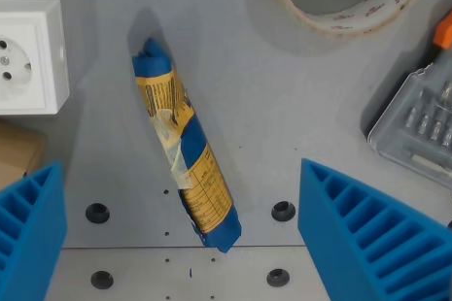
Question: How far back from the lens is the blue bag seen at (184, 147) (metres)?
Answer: 0.382 m

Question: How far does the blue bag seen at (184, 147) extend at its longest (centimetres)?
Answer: 15.1 cm

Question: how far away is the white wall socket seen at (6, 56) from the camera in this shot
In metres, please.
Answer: 0.359 m

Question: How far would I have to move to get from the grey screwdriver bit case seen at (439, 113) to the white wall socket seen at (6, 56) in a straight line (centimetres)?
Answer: 28.1 cm

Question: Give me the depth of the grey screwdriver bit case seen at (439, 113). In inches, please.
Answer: 15.4 in

